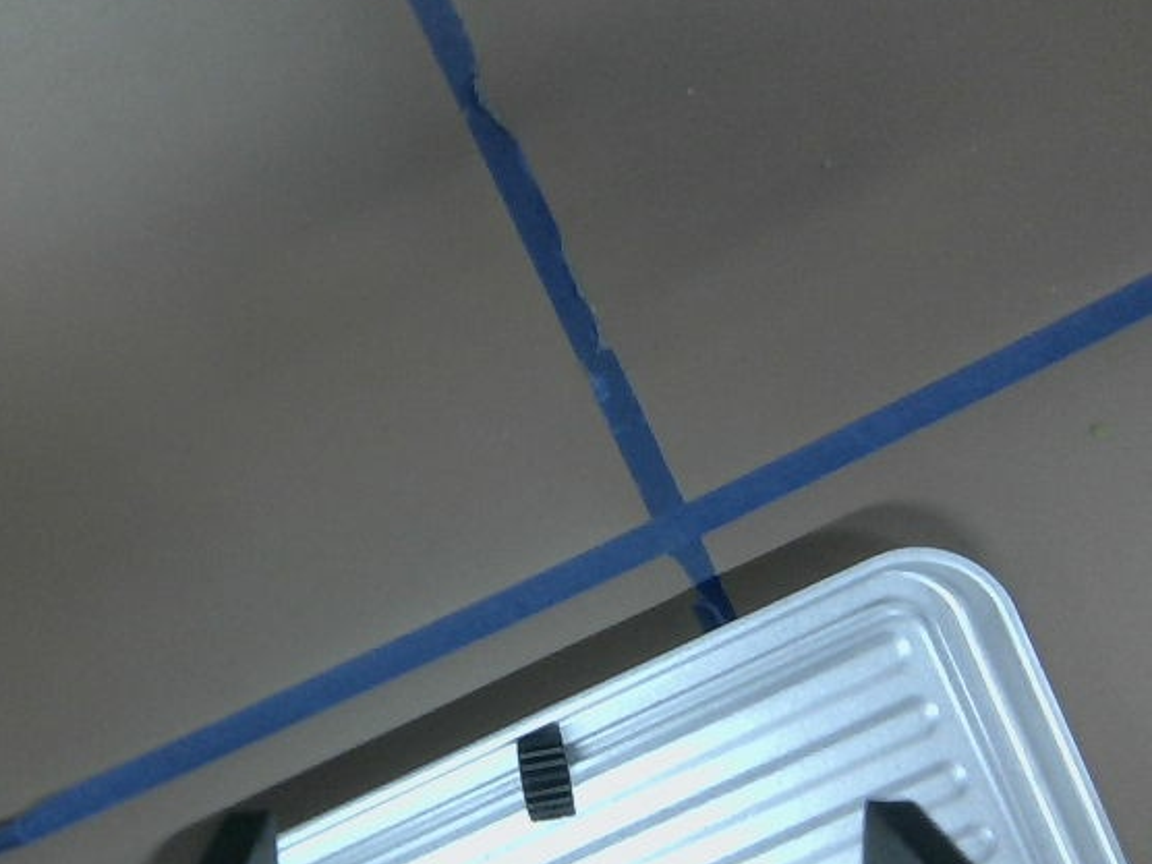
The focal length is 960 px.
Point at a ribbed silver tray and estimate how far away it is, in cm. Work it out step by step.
Location: (821, 773)
Opposite edges: (331, 812), (1078, 748)
Apparent span = sqrt((1078 - 331)^2 + (812 - 748)^2) = 750 px
True span ≈ 19.8 cm
Distance from the camera = focal length * true span / apparent span = 960 * 19.8 / 750 = 25.3 cm
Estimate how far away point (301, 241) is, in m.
0.255
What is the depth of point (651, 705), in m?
0.263
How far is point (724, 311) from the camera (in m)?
0.256
